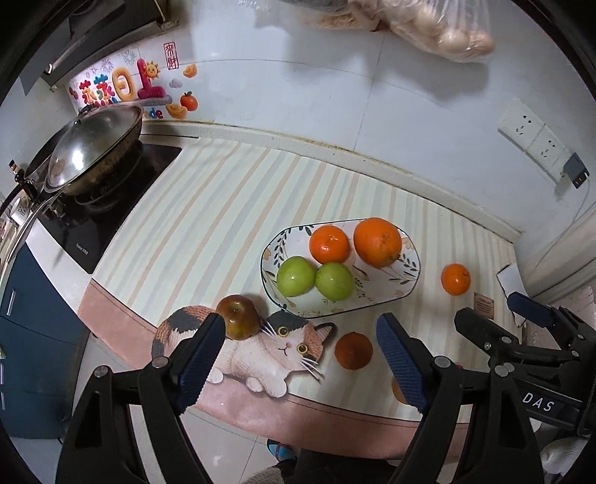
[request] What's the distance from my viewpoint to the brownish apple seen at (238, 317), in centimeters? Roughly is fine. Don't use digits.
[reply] Twenty-nine centimetres
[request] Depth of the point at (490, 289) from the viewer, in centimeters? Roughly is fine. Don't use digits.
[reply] Thirty-nine centimetres
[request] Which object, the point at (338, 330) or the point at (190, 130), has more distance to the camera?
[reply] The point at (190, 130)
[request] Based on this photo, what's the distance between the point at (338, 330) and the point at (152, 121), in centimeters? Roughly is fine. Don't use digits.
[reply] Seventy-eight centimetres
